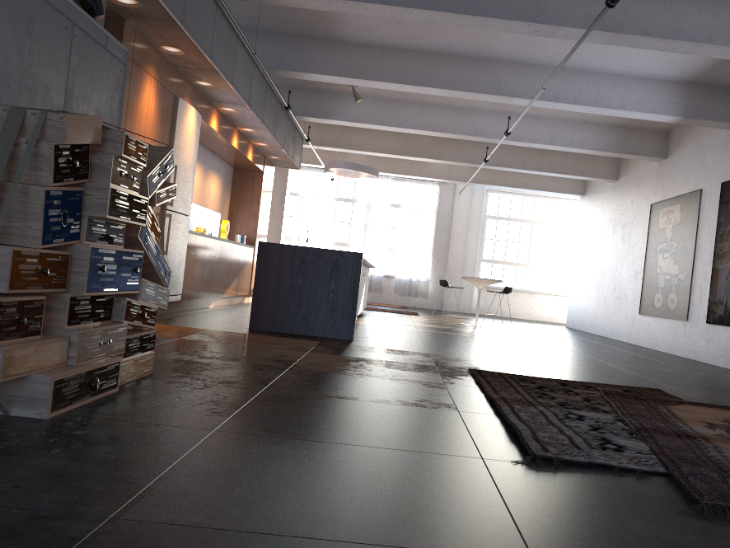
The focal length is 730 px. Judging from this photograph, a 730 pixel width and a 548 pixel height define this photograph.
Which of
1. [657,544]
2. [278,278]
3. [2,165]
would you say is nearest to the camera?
[657,544]

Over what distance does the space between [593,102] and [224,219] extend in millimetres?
6724

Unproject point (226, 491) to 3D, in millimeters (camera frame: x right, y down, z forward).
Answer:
(-414, 655, 2224)

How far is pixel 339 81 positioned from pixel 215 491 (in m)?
9.03

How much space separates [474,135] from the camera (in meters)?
13.2

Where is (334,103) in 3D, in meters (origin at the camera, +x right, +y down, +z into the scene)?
(-0.54, -3.08, 13.27)

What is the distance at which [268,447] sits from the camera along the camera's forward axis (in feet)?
9.26

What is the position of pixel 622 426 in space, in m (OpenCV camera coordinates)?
(1.44, 0.85, 3.99)

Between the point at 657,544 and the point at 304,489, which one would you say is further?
the point at 304,489

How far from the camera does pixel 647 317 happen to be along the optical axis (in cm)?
1311

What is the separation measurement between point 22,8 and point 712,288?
9674mm

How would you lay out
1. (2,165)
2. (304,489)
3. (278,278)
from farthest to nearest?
(278,278) > (2,165) > (304,489)

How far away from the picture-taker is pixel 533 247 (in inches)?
859

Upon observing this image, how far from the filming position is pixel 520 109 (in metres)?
12.8

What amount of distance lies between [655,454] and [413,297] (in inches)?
723

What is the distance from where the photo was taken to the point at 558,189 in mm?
18787

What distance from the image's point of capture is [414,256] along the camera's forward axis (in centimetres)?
2159

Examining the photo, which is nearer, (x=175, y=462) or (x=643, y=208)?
(x=175, y=462)

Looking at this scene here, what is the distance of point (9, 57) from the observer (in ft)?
12.8

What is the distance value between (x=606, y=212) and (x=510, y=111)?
4.79 metres

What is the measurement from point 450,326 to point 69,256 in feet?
33.1

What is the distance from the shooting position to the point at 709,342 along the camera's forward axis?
10401mm
